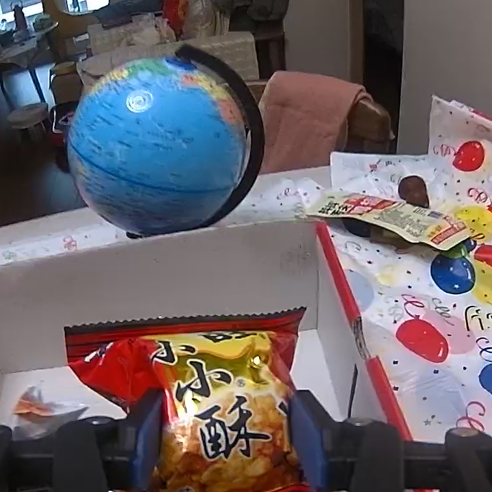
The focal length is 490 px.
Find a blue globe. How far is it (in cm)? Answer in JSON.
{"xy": [155, 138], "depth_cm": 30.2}
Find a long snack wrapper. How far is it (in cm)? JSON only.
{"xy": [220, 373], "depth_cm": 14.4}
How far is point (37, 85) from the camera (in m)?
2.991
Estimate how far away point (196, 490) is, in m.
0.125
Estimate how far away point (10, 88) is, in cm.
353.0
